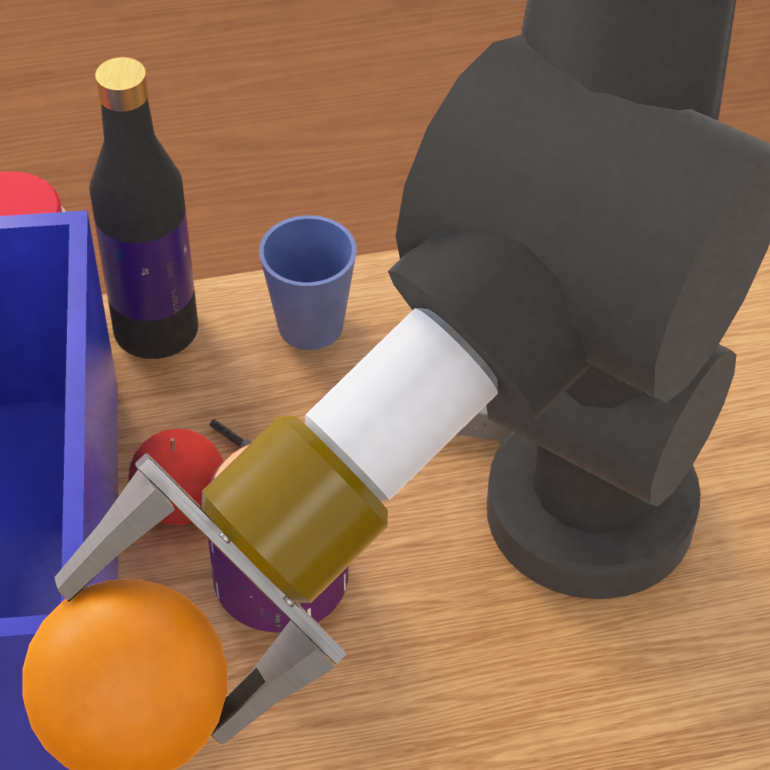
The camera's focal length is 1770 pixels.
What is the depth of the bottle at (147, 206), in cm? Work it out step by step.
Actual size ≈ 5.9 cm
Opposite edges: (93, 213), (184, 202)
Size in the image = sqrt((184 - 93)^2 + (213 - 202)^2) = 92 px
Depth = focal length * actual size / size in the image = 1770 * 5.9 / 92 = 113.5 cm
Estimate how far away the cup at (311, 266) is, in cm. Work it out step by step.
Actual size ≈ 9.1 cm
Opposite edges: (298, 216), (331, 343)
Size in the image = sqrt((331 - 298)^2 + (343 - 216)^2) = 131 px
Depth = focal length * actual size / size in the image = 1770 * 9.1 / 131 = 123.0 cm
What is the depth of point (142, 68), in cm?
107.3
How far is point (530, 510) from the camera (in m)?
1.106
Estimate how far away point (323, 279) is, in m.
1.244
